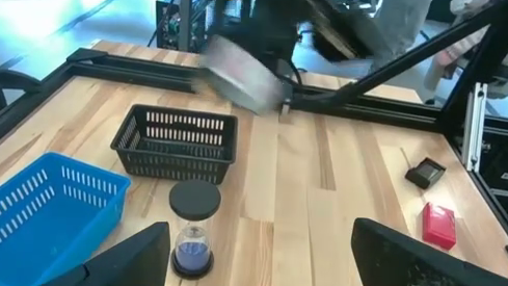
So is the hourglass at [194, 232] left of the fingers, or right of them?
left
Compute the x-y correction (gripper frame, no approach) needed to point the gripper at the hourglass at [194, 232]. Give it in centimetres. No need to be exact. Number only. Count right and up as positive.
(-5, -11)
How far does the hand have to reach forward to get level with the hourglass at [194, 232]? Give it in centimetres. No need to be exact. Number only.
19
